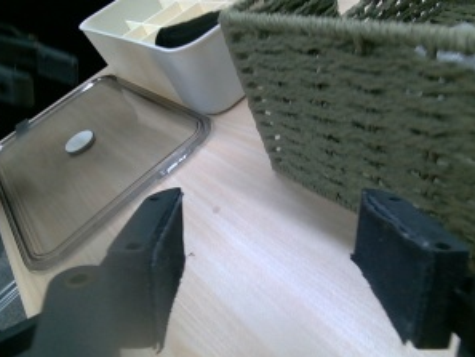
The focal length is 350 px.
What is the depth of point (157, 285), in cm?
7.4
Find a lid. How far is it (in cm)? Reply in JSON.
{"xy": [83, 156], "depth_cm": 37.9}
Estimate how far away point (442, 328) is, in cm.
7.3
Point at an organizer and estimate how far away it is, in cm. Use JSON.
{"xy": [379, 116], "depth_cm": 14.7}
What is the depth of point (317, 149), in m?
0.20
